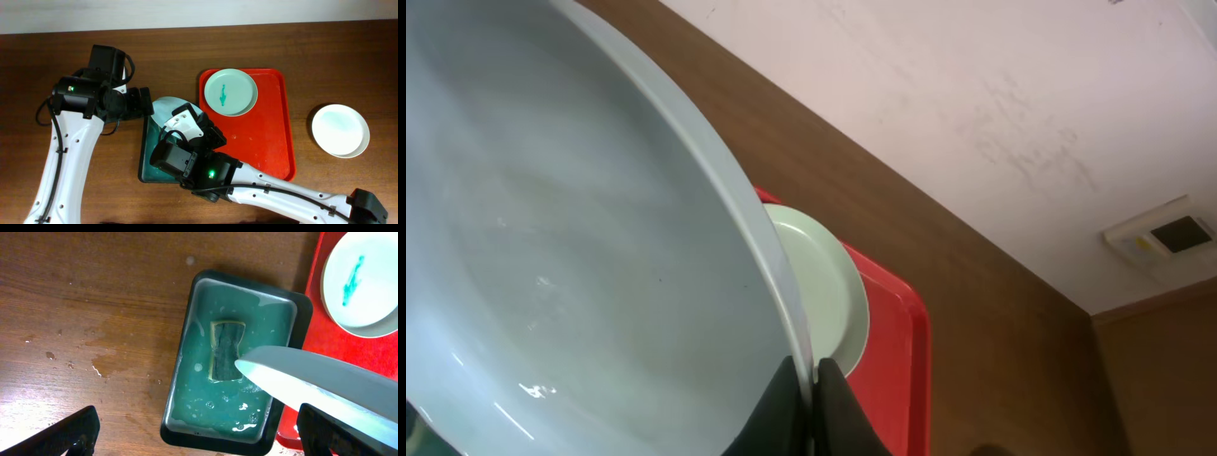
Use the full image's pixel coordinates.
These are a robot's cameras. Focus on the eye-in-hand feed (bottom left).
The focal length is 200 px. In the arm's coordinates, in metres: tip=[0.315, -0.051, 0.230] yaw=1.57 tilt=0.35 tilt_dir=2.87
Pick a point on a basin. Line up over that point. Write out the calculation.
Basin: pixel (186, 344)
Where the gripper would land: (185, 347)
Offset right in the picture ≈ 0.001 m
Offset up in the picture ≈ 0.006 m
Picture right, in the arm's axes = (cos(yaw), sin(yaw)) = (cos(1.57), sin(1.57)) = (0.001, 1.000)
Picture up, in the arm's axes = (-sin(yaw), cos(yaw)) = (-1.000, 0.001)
Move = offset right × picture right + offset up × picture up = 0.001 × (0.001, 1.000) + 0.006 × (-1.000, 0.001) = (-0.006, 0.001) m
Target = tip + move = (0.315, -0.051) + (-0.006, 0.001) = (0.309, -0.050) m
Length of the move = √((-0.006)² + 0.001²) = 0.006 m
Lined up before the move (within 0.02 m)? 0.006 < 0.02, so yes
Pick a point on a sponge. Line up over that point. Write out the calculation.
Sponge: pixel (227, 350)
Where the gripper would land: (185, 347)
Offset right in the picture ≈ 0.065 m
Offset up in the picture ≈ -0.003 m
Picture right, in the arm's axes = (cos(yaw), sin(yaw)) = (cos(1.57), sin(1.57)) = (0.001, 1.000)
Picture up, in the arm's axes = (-sin(yaw), cos(yaw)) = (-1.000, 0.001)
Move = offset right × picture right + offset up × picture up = 0.065 × (0.001, 1.000) + (-0.003) × (-1.000, 0.001) = (0.003, 0.065) m
Target = tip + move = (0.315, -0.051) + (0.003, 0.065) = (0.318, 0.014) m
Length of the move = √(0.003² + 0.065²) = 0.065 m
Lined up before the move (within 0.02 m)? 0.065 ≥ 0.02, so no
